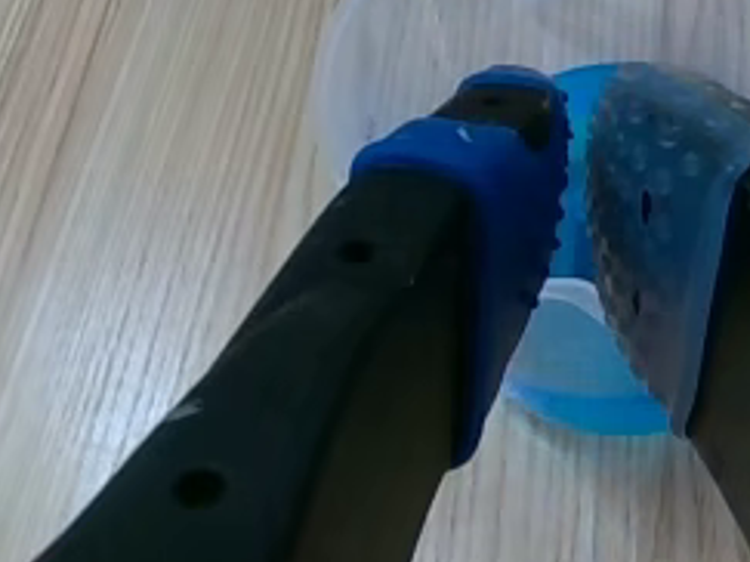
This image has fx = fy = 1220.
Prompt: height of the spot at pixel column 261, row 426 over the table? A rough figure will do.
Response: 18 cm

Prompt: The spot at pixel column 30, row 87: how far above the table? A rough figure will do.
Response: 0 cm

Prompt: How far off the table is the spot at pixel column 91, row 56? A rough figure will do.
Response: 0 cm

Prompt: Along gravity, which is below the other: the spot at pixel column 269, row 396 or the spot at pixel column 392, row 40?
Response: the spot at pixel column 392, row 40

